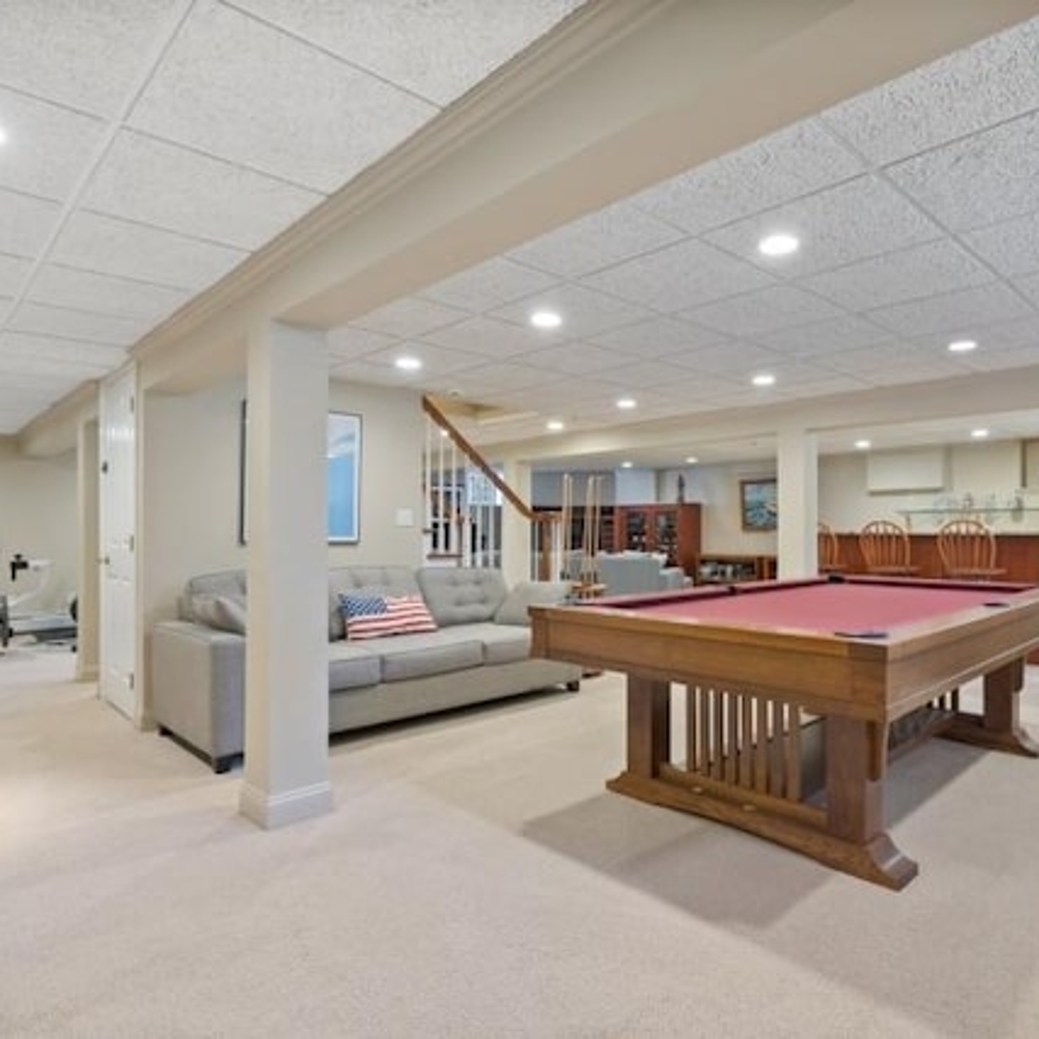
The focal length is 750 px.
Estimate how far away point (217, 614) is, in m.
3.851
